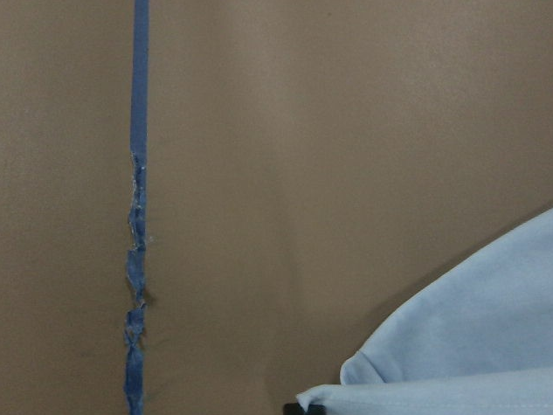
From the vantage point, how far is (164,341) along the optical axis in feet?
0.695

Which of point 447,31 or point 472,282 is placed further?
point 447,31

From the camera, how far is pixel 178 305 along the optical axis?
0.217 m

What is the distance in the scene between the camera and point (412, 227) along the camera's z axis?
22.1 centimetres

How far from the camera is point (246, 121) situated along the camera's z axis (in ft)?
0.801

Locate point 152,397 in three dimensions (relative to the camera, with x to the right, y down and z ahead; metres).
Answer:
(-0.063, 0.096, 0.205)

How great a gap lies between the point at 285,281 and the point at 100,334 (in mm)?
102

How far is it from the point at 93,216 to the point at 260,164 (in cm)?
10.0

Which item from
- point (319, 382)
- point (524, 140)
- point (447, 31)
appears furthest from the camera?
point (447, 31)

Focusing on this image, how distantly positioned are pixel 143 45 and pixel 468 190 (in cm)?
21.8

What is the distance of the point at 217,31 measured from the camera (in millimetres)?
263

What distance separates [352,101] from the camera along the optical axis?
24.4 cm

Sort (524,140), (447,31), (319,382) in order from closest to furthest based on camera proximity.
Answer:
(319,382) → (524,140) → (447,31)

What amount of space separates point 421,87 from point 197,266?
0.168 m

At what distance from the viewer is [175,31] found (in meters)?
0.265

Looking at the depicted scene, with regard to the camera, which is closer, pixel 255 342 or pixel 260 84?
pixel 255 342

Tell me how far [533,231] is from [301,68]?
0.160m

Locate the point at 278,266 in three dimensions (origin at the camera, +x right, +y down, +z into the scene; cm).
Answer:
(0.1, 3.2, 21.9)

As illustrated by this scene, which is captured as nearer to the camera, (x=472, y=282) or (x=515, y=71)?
(x=472, y=282)

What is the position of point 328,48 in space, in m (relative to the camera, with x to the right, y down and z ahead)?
(0.033, -0.100, 0.255)

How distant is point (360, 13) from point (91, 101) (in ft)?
0.589

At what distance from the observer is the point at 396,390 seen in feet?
0.582

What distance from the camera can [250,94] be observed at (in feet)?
0.817
